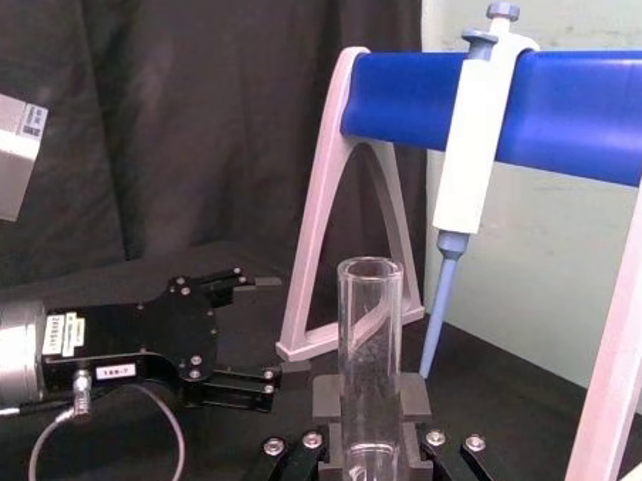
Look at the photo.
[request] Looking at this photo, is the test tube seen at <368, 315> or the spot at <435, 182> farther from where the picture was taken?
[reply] The spot at <435, 182>
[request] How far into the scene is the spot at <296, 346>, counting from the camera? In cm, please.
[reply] 51.9 cm
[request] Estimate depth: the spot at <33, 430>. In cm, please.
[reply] 43.2 cm
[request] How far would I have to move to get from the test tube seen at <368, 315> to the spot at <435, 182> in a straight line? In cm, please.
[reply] 83.5 cm
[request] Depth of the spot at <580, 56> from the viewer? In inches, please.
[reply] 11.9 in
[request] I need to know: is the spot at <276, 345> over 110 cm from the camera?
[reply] No
